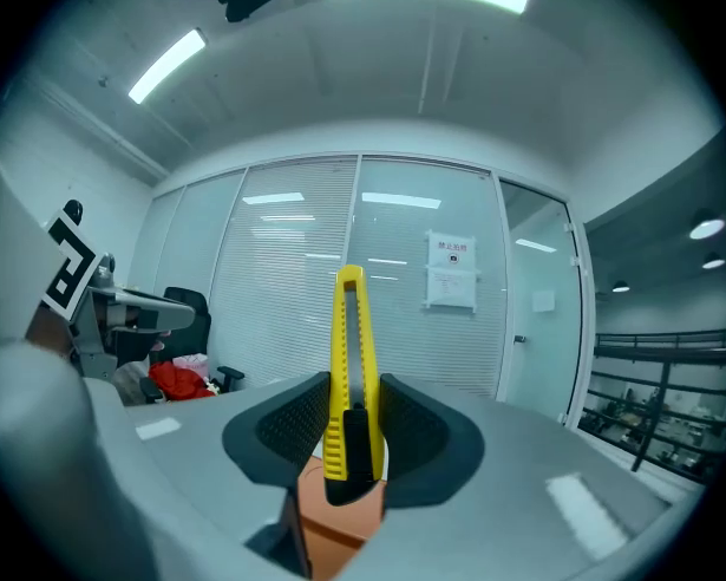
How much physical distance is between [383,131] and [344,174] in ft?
1.84

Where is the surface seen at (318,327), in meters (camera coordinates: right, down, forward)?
(-0.269, 0.223, 1.040)

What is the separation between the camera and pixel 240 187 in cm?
125.6

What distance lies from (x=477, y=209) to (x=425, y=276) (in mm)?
626

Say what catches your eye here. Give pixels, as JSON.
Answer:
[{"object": "knife", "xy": [350, 370]}, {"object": "brown box", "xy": [337, 528]}]

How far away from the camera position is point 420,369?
3.125 feet

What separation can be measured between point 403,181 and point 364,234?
49.3 cm

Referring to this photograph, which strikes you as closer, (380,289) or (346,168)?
(380,289)

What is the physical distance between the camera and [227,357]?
3.500 ft

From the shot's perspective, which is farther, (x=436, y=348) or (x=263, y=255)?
(x=263, y=255)

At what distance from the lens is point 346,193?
1151 millimetres

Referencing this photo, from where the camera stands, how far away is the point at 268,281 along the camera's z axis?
111.3cm

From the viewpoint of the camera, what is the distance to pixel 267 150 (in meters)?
1.30

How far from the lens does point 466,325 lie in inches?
37.70

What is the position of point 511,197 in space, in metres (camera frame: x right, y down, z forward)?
(1.154, -0.717, 1.061)

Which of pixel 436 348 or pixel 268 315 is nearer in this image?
pixel 436 348

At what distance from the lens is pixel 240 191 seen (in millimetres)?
1264

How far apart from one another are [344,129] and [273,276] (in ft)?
4.59
